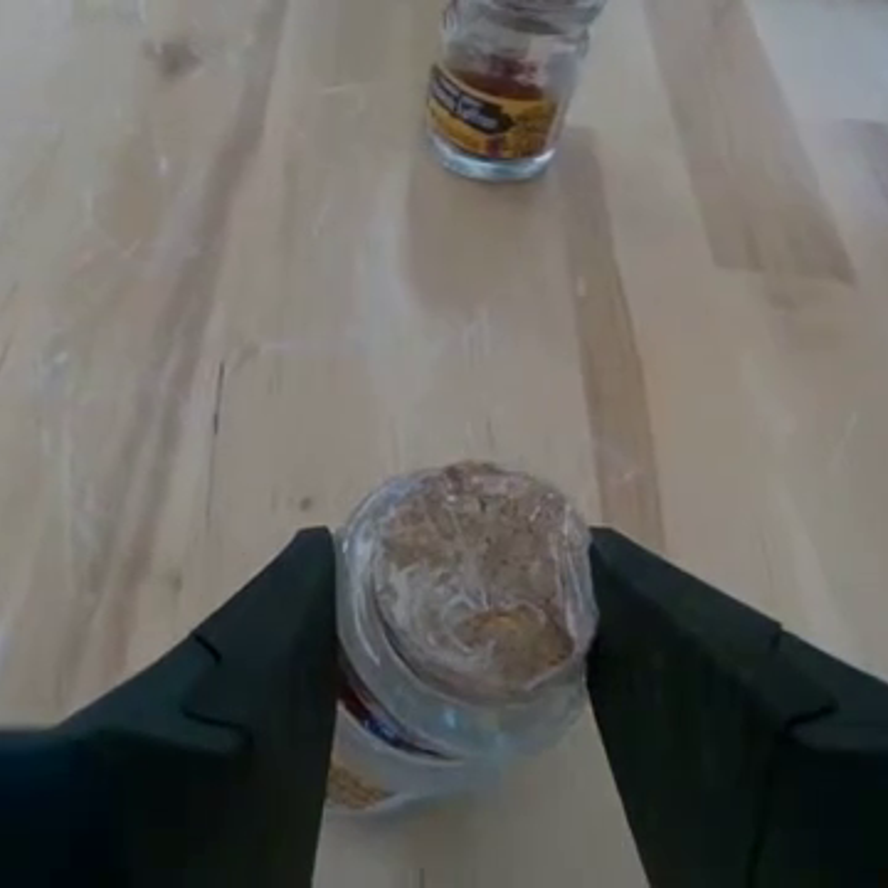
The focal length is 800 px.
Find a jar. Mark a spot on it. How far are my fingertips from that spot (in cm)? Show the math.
Where the fingertips would meet: pixel (461, 576), depth ~ 10.9 cm
Jar: pixel (514, 40), depth ~ 20.6 cm
Forward = object depth - fingertip depth = 20.6 - 10.9 = 9.7 cm
Right of the fingertips ~ 2.3 cm
Down from the fingertips ~ -12.2 cm
Distance = sqrt(forward**2 + right**2 + down**2) = sqrt(9.7**2 + 2.3**2 + (-12.2)**2) = 15.8 cm
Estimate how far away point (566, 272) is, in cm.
21.6
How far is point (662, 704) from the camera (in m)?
0.077
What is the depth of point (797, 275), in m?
0.227
